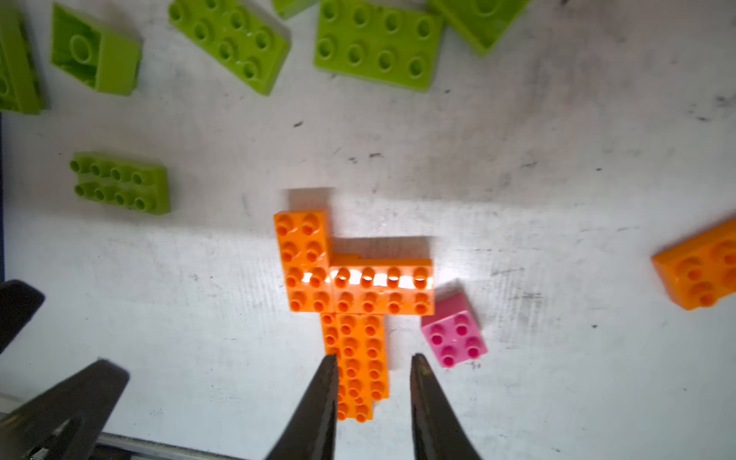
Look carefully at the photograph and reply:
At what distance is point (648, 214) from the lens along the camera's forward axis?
5.85 inches

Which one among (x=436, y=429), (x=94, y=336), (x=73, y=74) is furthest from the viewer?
(x=94, y=336)

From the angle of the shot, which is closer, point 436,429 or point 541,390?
point 436,429

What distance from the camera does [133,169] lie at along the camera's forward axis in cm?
17.4

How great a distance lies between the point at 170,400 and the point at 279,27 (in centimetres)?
30.3

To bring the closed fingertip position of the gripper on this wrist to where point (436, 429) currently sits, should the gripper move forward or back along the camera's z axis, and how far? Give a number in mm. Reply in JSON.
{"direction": "back", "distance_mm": 29}

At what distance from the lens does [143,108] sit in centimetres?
17.1

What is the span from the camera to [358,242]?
175 millimetres

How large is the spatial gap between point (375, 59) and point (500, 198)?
10.3 centimetres

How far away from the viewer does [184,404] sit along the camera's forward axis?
0.773 feet

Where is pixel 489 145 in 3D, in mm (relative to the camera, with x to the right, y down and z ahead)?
(67, -43, 150)

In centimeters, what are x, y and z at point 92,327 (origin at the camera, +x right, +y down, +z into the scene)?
(-24.6, 8.4, 22.6)

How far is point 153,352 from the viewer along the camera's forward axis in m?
0.224

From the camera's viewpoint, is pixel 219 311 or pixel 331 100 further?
pixel 219 311

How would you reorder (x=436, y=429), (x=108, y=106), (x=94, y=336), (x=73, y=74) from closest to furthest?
(x=436, y=429), (x=73, y=74), (x=108, y=106), (x=94, y=336)

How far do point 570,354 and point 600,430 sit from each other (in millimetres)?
66

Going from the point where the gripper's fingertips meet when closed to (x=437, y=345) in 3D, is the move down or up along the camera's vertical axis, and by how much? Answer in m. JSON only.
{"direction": "down", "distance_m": 0.019}

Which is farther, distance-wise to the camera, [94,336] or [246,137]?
[94,336]

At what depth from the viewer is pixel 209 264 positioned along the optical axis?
194 millimetres

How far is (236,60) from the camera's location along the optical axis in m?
0.147

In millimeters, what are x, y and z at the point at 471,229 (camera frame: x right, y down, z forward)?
(62, 2, 164)

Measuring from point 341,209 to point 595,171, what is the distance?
0.151 metres

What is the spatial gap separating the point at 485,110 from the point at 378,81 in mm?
62

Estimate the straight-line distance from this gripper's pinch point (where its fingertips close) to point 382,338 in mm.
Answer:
75

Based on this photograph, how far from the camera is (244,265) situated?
0.625ft

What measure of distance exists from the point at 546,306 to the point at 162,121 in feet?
0.917

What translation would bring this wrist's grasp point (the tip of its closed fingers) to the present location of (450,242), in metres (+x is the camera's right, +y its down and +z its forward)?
(0.050, -0.041, 0.072)
